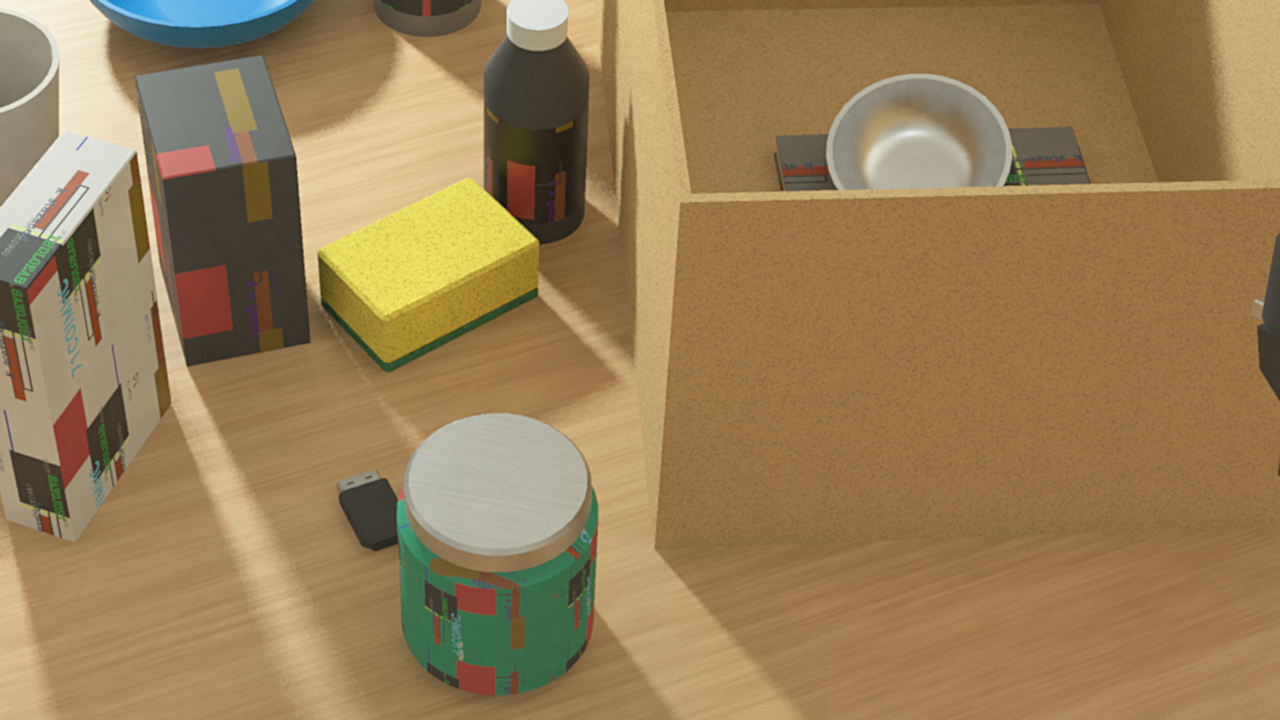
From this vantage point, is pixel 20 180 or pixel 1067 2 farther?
pixel 1067 2

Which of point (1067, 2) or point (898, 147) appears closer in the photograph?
point (898, 147)

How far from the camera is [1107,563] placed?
117.0 centimetres

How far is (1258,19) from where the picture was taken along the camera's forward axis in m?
1.185

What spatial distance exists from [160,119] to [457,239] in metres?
0.163

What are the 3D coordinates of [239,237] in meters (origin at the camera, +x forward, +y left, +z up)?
(1.181, 0.190, 0.058)

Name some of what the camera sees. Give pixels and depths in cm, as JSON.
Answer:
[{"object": "box", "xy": [76, 334], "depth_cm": 109.0}, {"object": "plug", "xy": [370, 509], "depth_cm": 116.1}]

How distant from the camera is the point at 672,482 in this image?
113.1 centimetres

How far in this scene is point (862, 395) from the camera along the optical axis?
1099 millimetres

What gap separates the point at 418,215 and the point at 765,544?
0.818 ft

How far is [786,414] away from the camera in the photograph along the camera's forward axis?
110.4 cm

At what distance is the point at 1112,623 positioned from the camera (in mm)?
1146

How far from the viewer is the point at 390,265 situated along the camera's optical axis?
1232 mm

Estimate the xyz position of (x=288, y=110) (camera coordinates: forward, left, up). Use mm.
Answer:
(1368, 193, 137)

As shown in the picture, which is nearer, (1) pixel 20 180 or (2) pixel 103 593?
(2) pixel 103 593

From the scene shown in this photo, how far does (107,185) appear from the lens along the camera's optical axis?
107.9 centimetres

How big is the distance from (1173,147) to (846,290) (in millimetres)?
347

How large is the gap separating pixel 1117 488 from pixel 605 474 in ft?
0.791
